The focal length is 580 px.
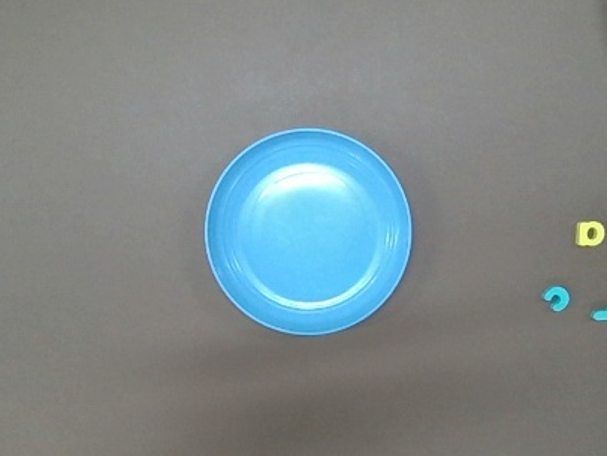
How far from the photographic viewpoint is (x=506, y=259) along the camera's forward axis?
57.8cm

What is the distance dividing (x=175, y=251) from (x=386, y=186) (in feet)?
0.716

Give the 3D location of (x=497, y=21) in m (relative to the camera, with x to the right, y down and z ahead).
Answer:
(0.185, -0.196, 0.567)

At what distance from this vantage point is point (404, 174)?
1.889 feet

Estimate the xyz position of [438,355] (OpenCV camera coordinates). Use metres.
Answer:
(0.138, 0.130, 0.583)

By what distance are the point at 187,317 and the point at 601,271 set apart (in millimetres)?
421

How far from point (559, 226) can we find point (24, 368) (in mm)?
565

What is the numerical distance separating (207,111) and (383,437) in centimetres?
37.5

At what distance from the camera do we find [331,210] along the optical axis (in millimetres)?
571

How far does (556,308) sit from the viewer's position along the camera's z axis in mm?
577

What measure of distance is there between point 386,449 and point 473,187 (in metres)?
0.282

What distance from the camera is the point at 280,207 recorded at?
57.1 cm

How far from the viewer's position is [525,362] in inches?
22.91

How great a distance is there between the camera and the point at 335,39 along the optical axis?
0.571m

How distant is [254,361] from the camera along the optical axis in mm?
586

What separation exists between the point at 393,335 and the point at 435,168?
0.565 ft

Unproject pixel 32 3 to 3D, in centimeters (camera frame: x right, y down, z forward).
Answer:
(-26.1, -21.5, 57.4)

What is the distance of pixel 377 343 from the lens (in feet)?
1.913
